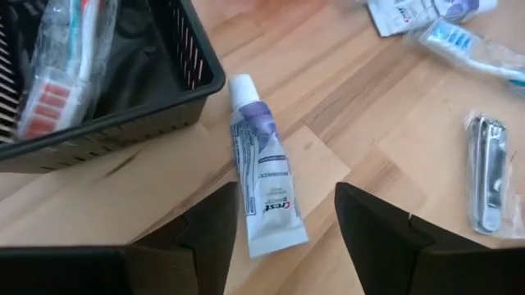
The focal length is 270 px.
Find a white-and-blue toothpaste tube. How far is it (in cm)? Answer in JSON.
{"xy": [274, 220], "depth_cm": 13.6}
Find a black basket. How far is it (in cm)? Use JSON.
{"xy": [125, 125], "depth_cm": 11.0}
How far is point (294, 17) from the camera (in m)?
0.20
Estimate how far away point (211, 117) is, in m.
0.16
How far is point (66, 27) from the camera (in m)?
0.12
